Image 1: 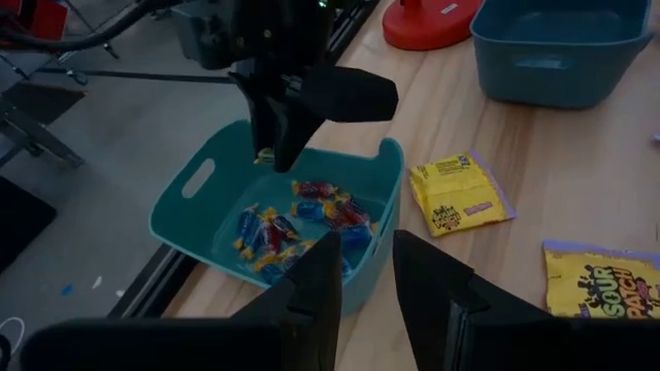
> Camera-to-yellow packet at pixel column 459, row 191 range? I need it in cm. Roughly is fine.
30 centimeters
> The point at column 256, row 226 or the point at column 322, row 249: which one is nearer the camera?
the point at column 322, row 249
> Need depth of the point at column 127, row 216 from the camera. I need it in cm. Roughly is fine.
173 centimeters
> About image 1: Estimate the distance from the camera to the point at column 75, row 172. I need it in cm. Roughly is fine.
215 centimeters
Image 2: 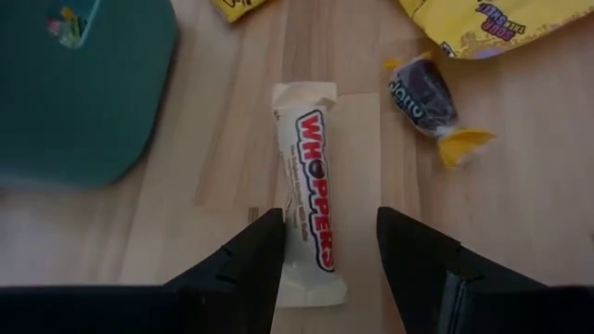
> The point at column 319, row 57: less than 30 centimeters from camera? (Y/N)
Y
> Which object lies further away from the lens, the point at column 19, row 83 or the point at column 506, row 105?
the point at column 506, row 105
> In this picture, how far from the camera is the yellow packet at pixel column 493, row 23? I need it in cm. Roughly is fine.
11 centimeters
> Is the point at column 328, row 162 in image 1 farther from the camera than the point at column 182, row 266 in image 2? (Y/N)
Y
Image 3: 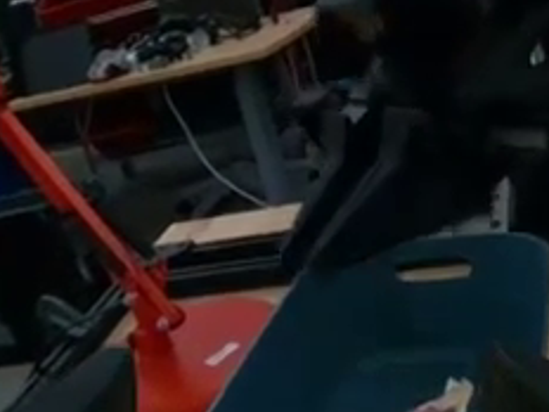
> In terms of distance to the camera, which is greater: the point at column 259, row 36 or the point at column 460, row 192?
the point at column 259, row 36
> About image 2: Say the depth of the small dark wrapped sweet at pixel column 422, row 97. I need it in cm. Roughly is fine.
11 centimeters
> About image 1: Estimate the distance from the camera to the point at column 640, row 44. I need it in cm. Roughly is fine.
26 centimeters
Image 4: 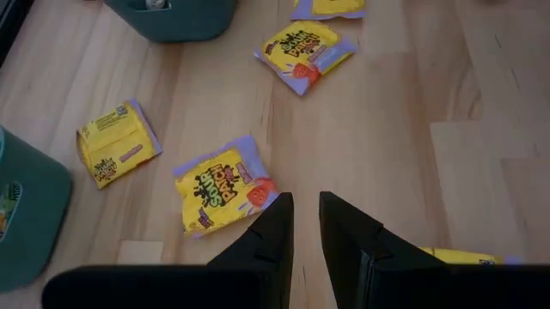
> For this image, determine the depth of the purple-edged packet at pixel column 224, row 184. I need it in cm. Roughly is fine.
24 centimeters
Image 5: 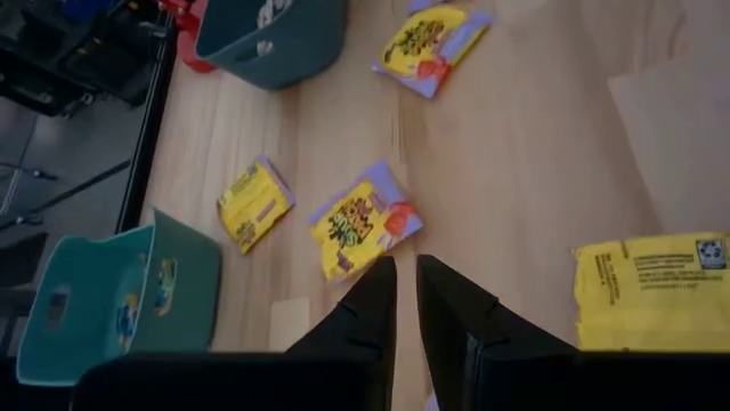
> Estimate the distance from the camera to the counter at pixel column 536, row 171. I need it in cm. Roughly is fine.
23 centimeters
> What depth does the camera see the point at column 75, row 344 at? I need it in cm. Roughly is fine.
39 centimeters
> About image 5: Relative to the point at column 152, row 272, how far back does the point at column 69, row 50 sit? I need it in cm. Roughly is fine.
208 centimeters
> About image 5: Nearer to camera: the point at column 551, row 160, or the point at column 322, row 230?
the point at column 551, row 160
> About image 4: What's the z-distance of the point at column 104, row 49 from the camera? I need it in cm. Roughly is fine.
35 centimeters
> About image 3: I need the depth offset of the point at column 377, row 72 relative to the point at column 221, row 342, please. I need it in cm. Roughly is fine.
-16 centimeters
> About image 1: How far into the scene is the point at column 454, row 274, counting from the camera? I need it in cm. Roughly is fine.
7 centimeters
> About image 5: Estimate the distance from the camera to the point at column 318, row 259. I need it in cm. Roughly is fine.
30 centimeters
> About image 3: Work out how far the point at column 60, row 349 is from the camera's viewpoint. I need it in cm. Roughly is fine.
60 centimeters
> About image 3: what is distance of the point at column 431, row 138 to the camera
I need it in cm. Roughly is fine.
32 centimeters
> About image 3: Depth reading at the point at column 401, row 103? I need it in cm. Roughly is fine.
35 centimeters
